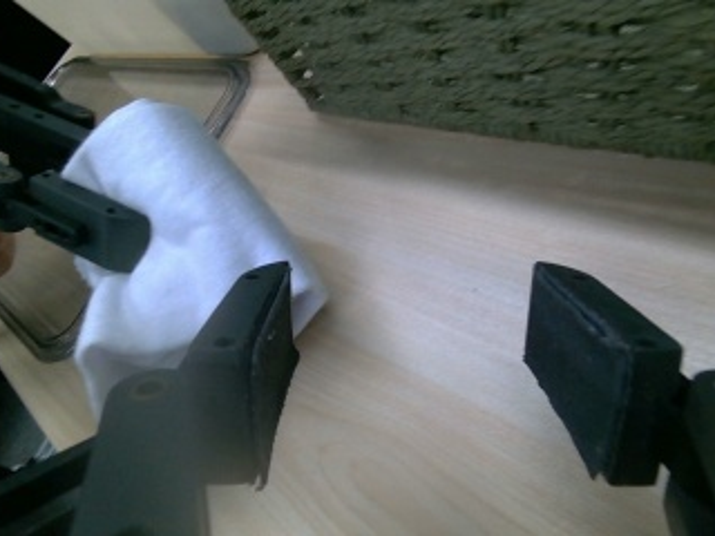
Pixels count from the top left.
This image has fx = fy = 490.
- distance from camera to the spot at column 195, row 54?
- That's 326 millimetres.
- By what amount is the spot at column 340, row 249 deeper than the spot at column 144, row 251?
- The gap is 32 millimetres.
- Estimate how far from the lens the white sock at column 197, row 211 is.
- 151 millimetres, roughly.
